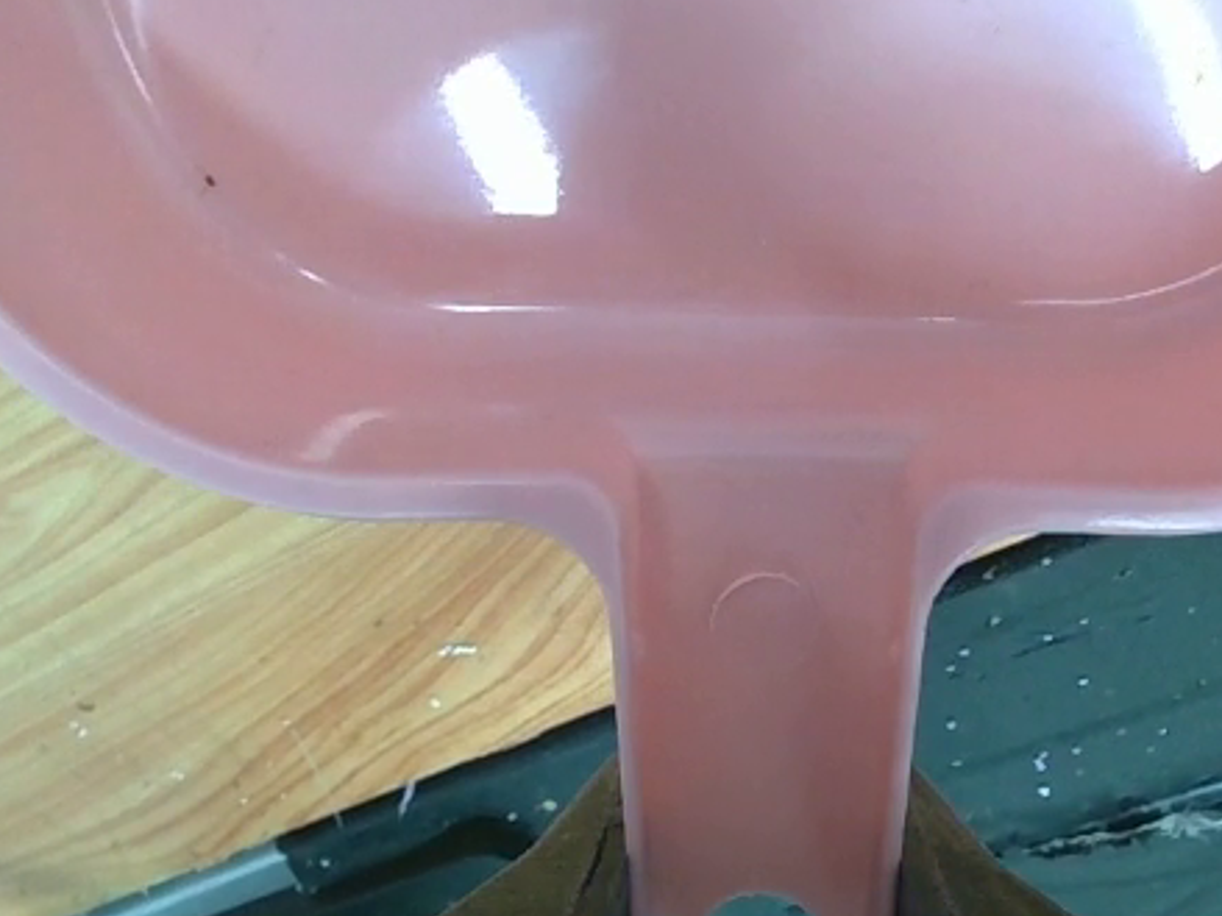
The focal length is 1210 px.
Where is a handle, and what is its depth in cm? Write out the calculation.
Location: (775, 594)
Edge pixels: (629, 833), (898, 855)
Size in the image = √((898 - 629)² + (855 - 833)²) = 270 px
True size ≈ 2.5 cm
Distance = focal length · true size / size in the image = 1210 · 2.5 / 270 = 11.2 cm
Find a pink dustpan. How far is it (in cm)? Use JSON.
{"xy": [800, 268], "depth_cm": 11.9}
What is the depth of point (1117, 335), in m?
0.12
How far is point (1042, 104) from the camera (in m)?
0.11
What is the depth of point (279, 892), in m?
0.25
